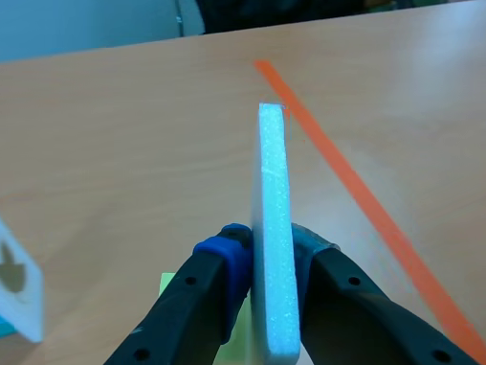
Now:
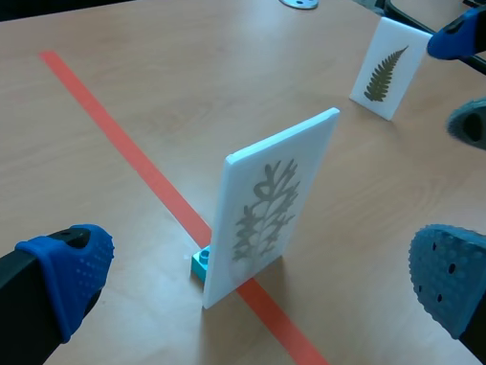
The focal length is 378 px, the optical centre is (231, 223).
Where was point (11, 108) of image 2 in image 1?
[228, 107]
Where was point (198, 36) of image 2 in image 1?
[412, 54]
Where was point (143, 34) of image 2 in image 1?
[355, 49]
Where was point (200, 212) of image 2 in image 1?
[409, 239]
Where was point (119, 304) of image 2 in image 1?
hidden
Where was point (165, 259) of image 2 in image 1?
hidden
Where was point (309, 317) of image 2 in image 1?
out of view
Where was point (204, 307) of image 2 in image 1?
hidden
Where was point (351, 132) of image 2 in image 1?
out of view
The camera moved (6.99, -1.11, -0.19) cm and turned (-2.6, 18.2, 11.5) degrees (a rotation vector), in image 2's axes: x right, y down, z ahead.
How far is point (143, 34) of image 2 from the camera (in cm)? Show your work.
Match in image 1: (355, 49)
Lens distortion: small
Without the rotation = (355, 49) rotated by (2.6, -18.2, -11.5) degrees = (195, 25)
Shift in x = 195 - 143 = 52 px
Pixels from centre = 195 - 231 = -36 px
Depth = (focal length × move right - pixels from centre × move ahead) / shift = (378 × 6.99 - (-36) × (-0.19)) / 52 = (2642.22 - 6.84) / 52 = 2635.38 / 52 = 50.7 cm
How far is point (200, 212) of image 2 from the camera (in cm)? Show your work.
Match in image 1: (409, 239)
Lens distortion: small
Without the rotation = (409, 239) rotated by (2.6, -18.2, -11.5) degrees = (276, 200)
Shift in x = 276 - 200 = 76 px
Pixels from centre = 276 - 231 = 45 px
Depth = (focal length × move right - pixels from centre × move ahead) / shift = (378 × 6.99 - 45 × (-0.19)) / 76 = (2642.22 - (-8.55)) / 76 = 2650.77 / 76 = 34.9 cm
